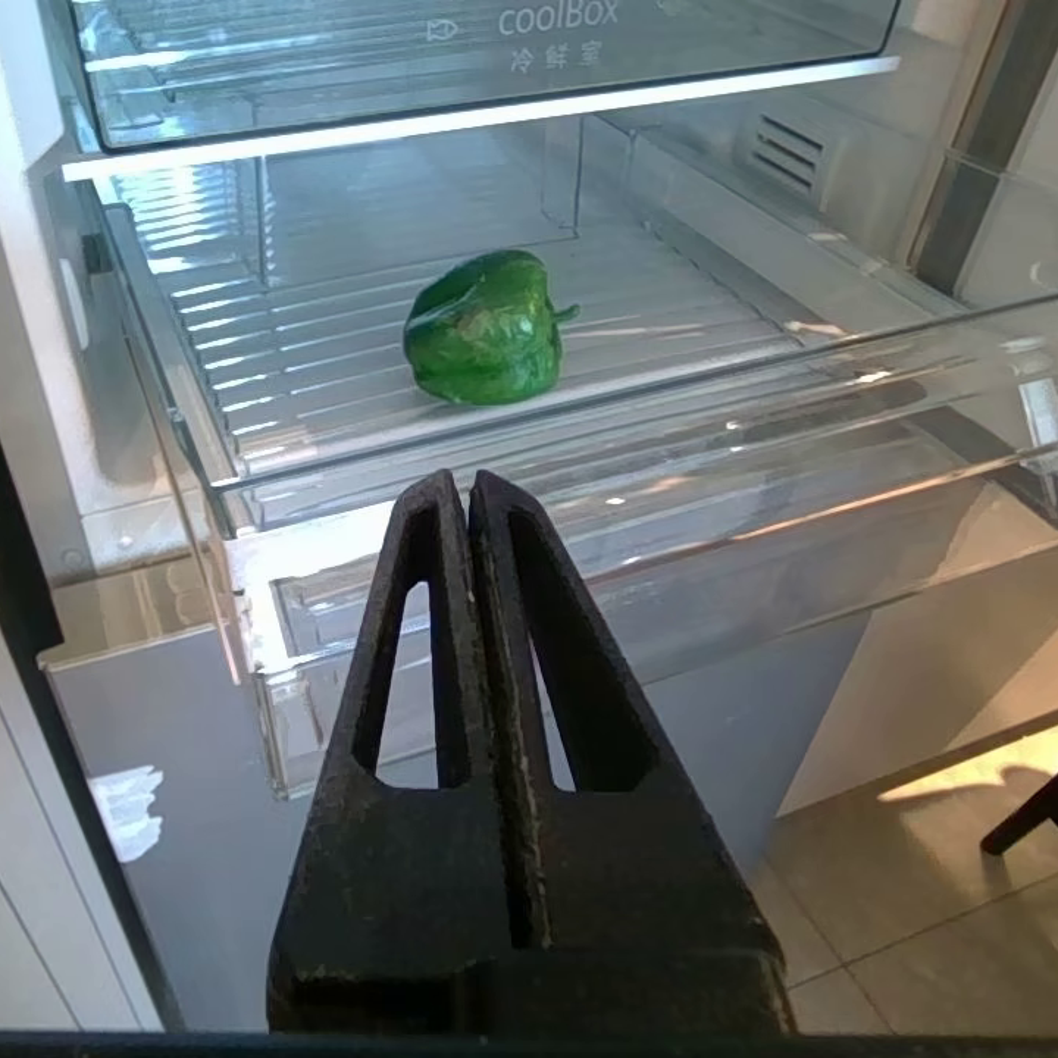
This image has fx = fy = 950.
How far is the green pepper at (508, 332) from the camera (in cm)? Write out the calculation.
Real span ≈ 8.5 cm
Edges: (413, 304), (561, 348)
Span in pixels = √((561 − 413)² + (348 − 304)²) = 154 px
Depth = focal length × real span / span in pixels = 950 × 8.5 / 154 = 52.4 cm
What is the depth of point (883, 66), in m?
0.522
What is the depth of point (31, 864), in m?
0.678
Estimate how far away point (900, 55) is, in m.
0.528
